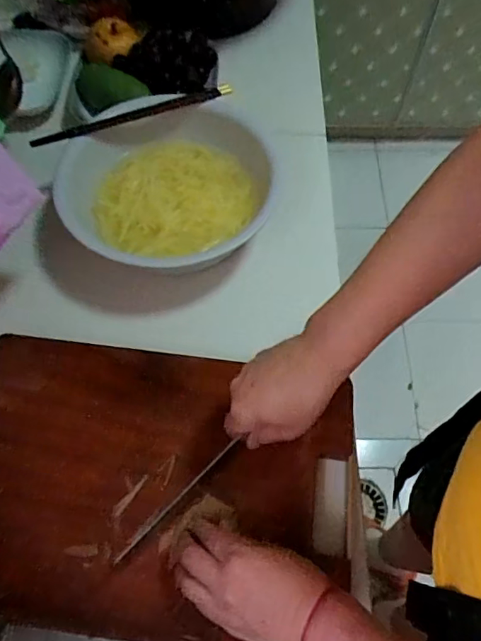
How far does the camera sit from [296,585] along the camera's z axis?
363mm

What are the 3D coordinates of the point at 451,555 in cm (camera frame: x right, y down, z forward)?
(14.4, 16.1, 35.1)

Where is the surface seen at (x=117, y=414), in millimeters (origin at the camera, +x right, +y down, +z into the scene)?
(-123, 94, 513)

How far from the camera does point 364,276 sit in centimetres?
37.2

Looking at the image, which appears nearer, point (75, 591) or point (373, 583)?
point (75, 591)

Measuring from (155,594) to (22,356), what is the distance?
0.270m

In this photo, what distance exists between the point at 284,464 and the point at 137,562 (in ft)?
0.522

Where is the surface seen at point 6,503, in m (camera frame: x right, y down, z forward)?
(-0.215, 0.168, 0.471)

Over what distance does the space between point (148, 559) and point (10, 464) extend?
163 mm

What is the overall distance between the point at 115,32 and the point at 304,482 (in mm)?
646

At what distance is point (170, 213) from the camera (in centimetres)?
61.5

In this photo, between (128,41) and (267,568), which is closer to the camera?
(267,568)

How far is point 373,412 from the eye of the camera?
129.9 centimetres

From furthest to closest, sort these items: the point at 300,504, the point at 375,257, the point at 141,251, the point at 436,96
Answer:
the point at 436,96, the point at 141,251, the point at 300,504, the point at 375,257

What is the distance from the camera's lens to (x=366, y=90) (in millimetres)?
1538

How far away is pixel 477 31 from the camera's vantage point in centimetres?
137.0

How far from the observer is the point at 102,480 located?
48.2 centimetres

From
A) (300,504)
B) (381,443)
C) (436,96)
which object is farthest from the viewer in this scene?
(436,96)

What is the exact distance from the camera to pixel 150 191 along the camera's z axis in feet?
2.059

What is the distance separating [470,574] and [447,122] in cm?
162.1

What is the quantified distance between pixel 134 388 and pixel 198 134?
33.1 cm

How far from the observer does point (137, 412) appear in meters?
0.513

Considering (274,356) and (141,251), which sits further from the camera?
(141,251)
